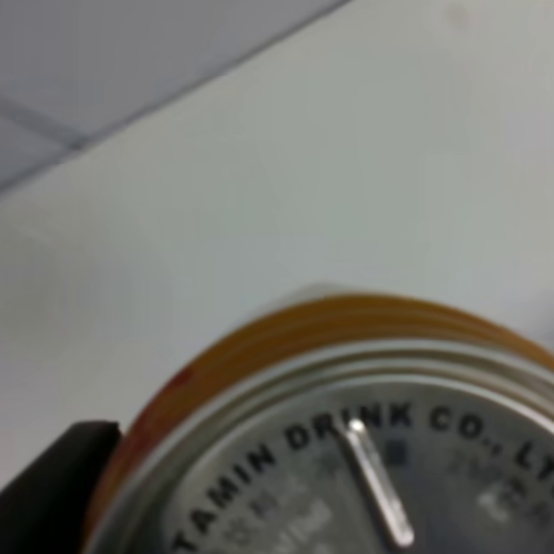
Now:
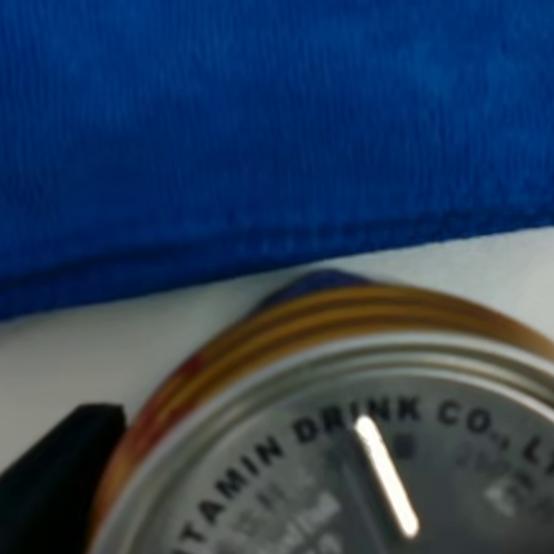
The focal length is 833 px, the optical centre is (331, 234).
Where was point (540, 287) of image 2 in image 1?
out of view
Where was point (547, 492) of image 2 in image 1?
moved
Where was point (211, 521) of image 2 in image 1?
moved
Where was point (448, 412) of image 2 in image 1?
moved
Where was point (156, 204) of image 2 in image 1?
out of view
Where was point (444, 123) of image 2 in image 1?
out of view
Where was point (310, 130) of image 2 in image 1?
out of view
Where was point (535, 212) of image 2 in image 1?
out of view
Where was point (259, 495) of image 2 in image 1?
moved
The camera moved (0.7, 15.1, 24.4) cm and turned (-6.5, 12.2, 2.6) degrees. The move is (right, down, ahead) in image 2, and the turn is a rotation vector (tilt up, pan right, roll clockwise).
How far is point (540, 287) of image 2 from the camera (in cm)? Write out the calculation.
Match in image 1: out of view, so can't triangulate
Depth by eye ≈ 17.8 cm
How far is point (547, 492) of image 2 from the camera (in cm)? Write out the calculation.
Match in image 1: it moved, so can't triangulate
Depth by eye ≈ 8.7 cm
